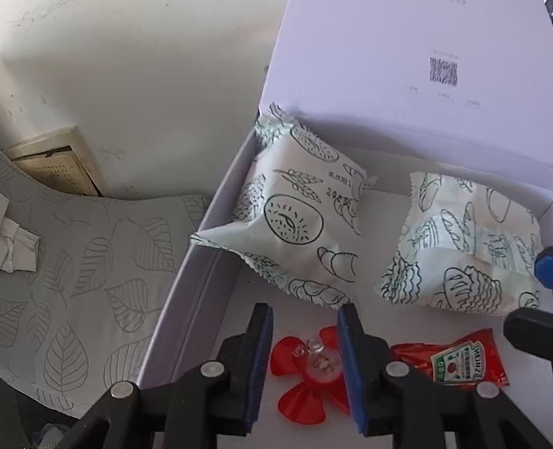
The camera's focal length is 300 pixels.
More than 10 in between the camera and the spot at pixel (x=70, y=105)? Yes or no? Yes
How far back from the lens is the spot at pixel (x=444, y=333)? 0.140 m
